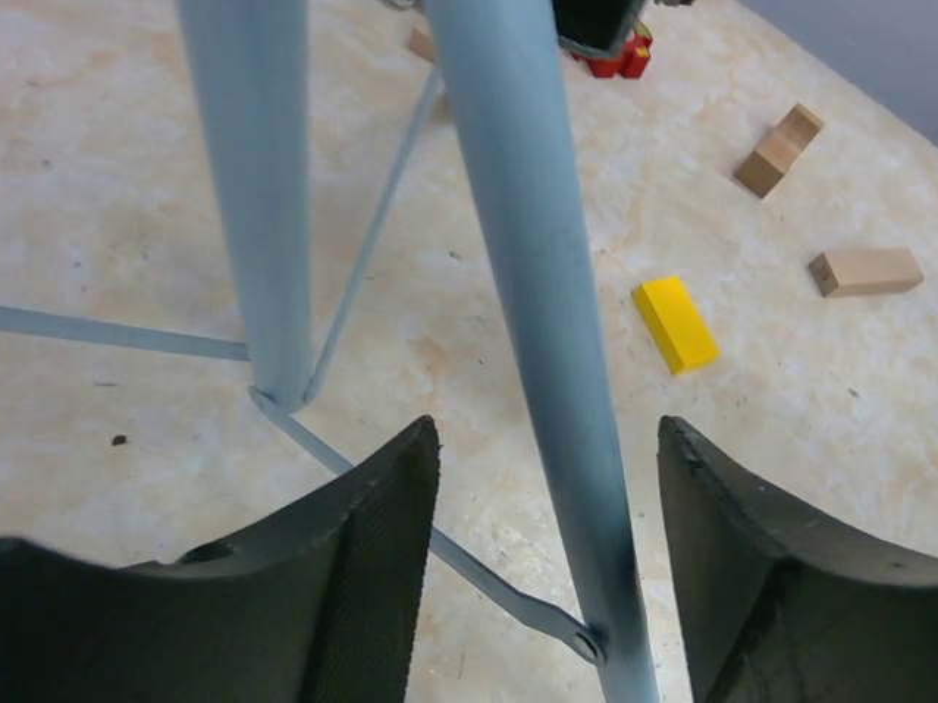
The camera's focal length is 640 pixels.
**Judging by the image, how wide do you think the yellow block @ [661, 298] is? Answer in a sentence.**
The yellow block @ [661, 298] has a width of 1in.

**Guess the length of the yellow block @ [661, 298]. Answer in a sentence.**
The estimated length of the yellow block @ [661, 298] is 2in.

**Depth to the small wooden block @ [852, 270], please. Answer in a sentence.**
Measured from the camera, the small wooden block @ [852, 270] is 15in away.

